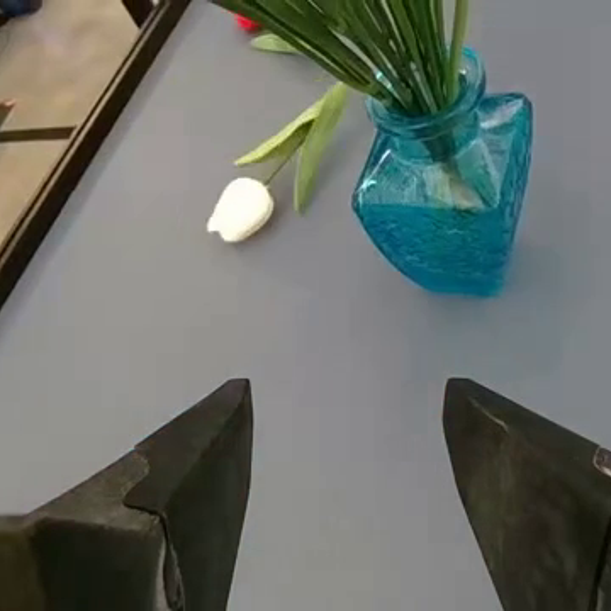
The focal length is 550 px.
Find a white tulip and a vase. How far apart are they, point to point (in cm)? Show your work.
White tulip: pixel (245, 204), depth: about 38.8 cm
Vase: pixel (440, 189), depth: about 22.2 cm
Offset in the image plane: about 9.8 cm
Depth offset = 38.8 - 22.2 = 16.6 cm
Total distance = sqrt(offset in the image plane^2 + depth offset^2) = sqrt(9.8^2 + 16.6^2) = 19.3 cm
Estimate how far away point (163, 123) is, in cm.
49.9
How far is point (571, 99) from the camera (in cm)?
33.9
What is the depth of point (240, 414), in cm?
9.0
